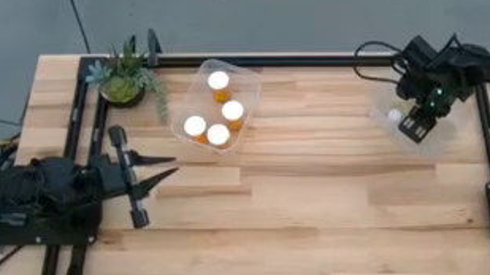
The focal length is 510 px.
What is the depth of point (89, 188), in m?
0.852
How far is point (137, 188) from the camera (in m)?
0.868
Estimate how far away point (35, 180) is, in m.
0.778
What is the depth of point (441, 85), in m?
0.936
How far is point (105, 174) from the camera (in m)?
0.805
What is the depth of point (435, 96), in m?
0.974
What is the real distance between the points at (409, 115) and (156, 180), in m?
0.516
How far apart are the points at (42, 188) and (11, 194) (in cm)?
11.5
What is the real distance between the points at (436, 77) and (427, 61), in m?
0.058
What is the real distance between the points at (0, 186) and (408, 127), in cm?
75.6
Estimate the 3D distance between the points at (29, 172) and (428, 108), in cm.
74.0
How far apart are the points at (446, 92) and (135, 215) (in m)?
0.598
